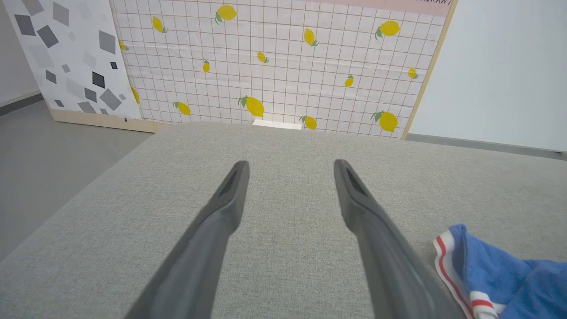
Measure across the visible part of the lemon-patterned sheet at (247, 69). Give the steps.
Physical size ~ 117.1 cm
Opposite edges: (126, 69), (427, 69)
Size in the image = 427 - 126 = 301 px
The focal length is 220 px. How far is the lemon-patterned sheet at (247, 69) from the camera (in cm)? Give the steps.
Depth = focal length * physical size / size in the image = 220 * 117.1 / 301 = 85.6 cm
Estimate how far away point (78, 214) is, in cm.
25.9
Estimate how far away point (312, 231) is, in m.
0.239
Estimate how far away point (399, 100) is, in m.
0.836
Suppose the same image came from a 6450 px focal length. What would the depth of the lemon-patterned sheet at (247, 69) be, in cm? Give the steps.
Depth = focal length * physical size / size in the image = 6450 * 117.1 / 301 = 2509.3 cm
